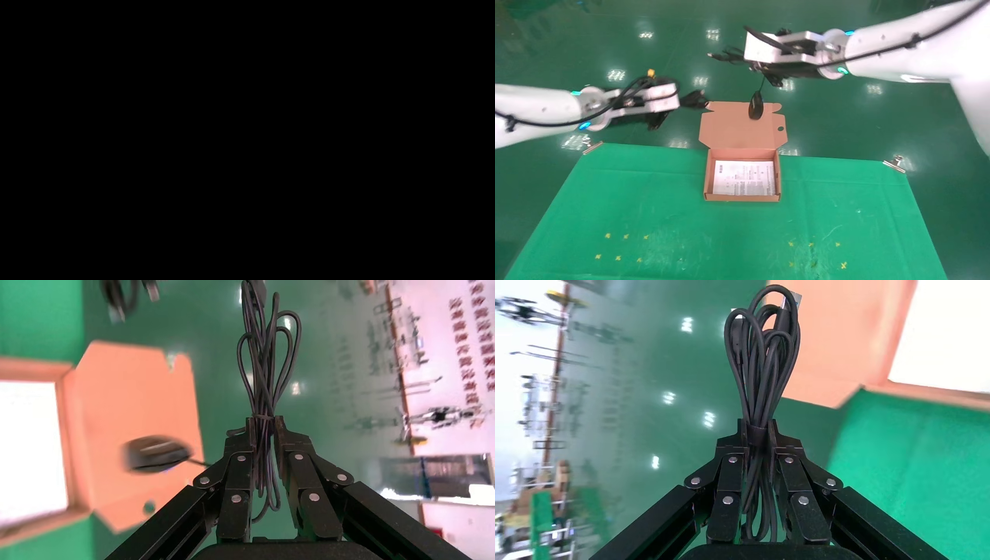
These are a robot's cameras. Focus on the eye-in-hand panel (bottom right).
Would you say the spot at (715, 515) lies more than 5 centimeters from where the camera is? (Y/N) Y
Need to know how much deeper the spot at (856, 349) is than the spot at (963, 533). approx. 9.0 centimeters
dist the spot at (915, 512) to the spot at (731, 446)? approx. 34.9 centimeters
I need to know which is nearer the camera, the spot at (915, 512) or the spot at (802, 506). the spot at (802, 506)
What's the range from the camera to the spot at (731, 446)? approx. 13.8 centimeters
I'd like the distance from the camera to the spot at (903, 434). approx. 36.7 centimeters
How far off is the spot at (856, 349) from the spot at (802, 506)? approx. 38.9 centimeters
